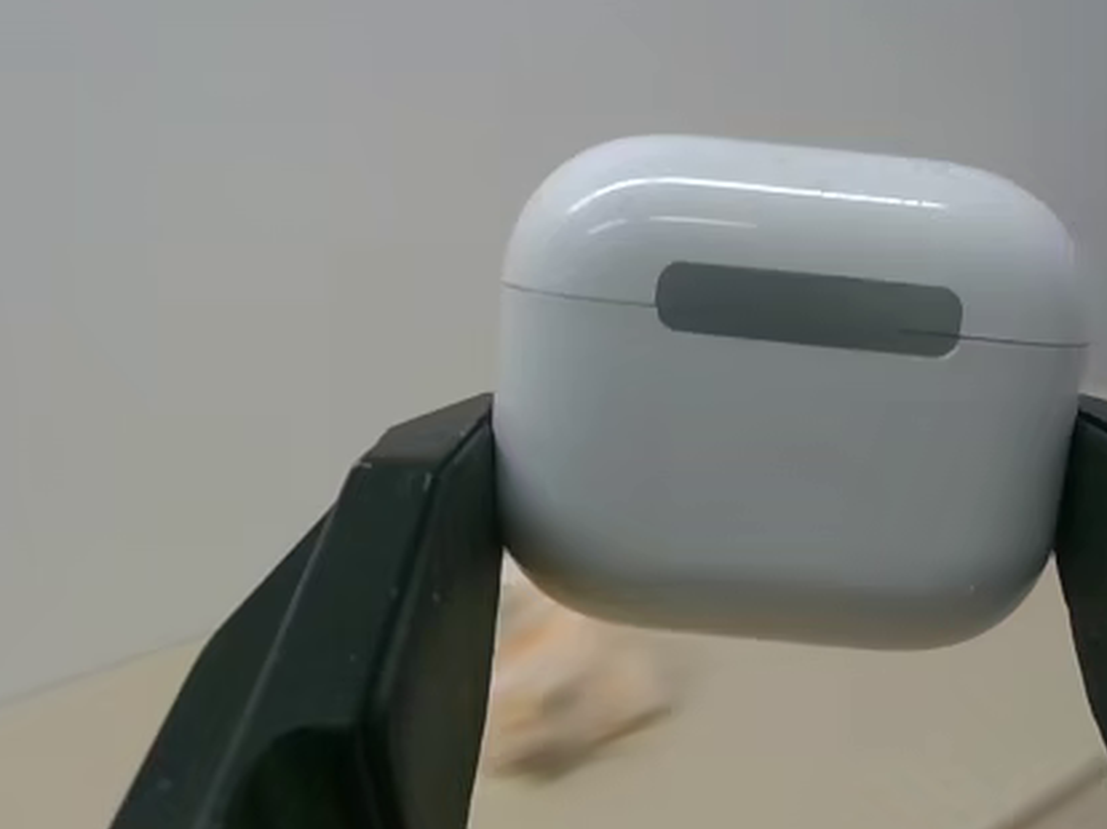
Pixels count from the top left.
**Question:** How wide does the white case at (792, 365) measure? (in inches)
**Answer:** ~1.9 inches

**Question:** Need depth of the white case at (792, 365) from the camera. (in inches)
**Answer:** ~3.3 inches

